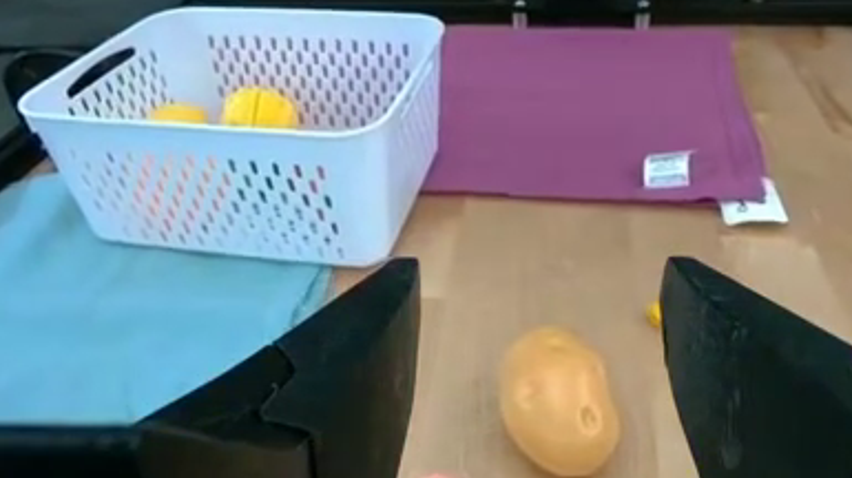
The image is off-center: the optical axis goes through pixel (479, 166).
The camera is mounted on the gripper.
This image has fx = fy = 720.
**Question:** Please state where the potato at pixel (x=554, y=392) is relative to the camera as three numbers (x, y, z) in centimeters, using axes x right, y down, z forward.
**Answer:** (2.6, 8.0, 25.4)

